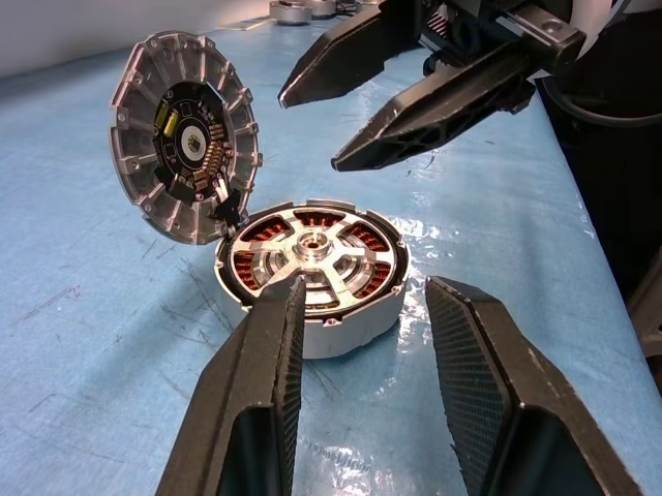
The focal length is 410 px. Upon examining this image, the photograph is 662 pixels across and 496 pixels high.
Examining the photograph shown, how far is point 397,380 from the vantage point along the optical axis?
17.9cm

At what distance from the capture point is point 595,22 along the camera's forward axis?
0.145 m

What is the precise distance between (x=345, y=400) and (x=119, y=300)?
0.131 m

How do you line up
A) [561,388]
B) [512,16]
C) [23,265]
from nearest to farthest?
1. [561,388]
2. [512,16]
3. [23,265]

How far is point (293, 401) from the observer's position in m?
0.070

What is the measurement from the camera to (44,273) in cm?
23.2

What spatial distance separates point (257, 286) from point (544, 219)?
207mm

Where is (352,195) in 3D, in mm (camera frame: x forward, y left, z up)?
(303, -17, 40)

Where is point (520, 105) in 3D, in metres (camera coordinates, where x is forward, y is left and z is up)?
(0.163, -0.077, 0.058)

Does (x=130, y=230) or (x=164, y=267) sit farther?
(x=130, y=230)

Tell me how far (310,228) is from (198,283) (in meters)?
0.070

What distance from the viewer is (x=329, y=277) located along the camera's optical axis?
0.622 feet

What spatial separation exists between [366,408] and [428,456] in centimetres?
2.9

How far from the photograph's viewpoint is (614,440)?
0.159 m

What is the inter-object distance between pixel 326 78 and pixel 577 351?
0.170m

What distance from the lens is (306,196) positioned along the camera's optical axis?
11.88 inches

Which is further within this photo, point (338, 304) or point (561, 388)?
point (338, 304)

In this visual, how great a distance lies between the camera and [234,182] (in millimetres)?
215

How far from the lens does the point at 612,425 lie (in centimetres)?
16.4

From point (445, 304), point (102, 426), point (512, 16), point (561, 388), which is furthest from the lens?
point (102, 426)

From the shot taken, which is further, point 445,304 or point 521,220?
point 521,220

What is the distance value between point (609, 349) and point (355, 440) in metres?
0.132

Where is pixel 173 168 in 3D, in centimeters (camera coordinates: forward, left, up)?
(18.0, 6.9, 3.6)
